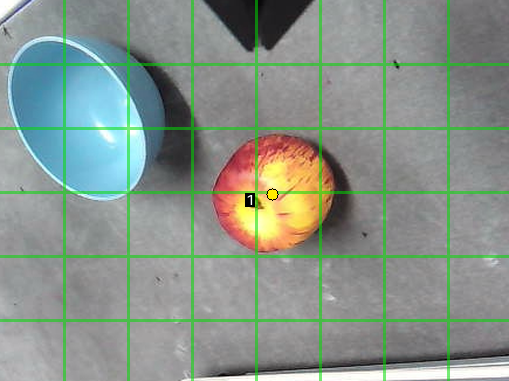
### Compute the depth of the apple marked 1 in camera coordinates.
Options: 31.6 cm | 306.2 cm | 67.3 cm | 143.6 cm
31.6 cm

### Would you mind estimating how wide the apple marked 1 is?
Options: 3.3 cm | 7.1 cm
7.1 cm

